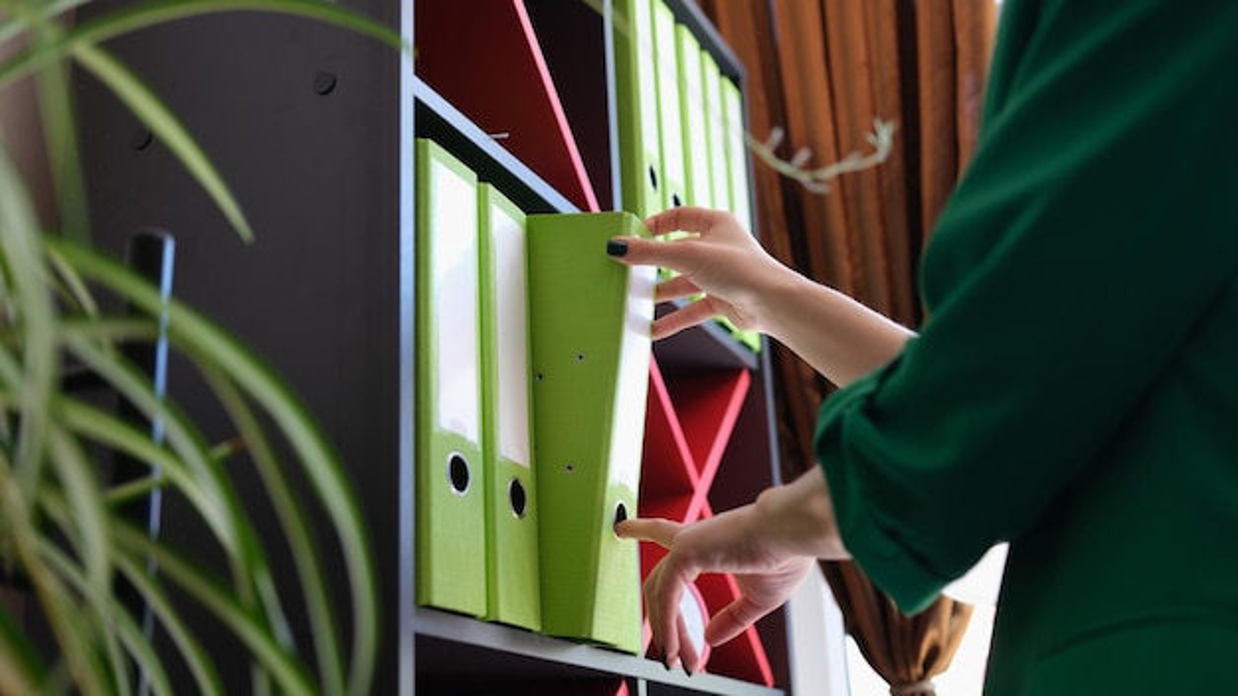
please estimate depth for the green folder at (447, 388)
(Unit: cm) Use a full sentence. From the look of it, the green folder at (447, 388) is 148 cm from the camera.
The green folder at (447, 388), length end to end? (Unit: cm) Use a full sentence. The span of the green folder at (447, 388) along its longest direction is 31 cm.
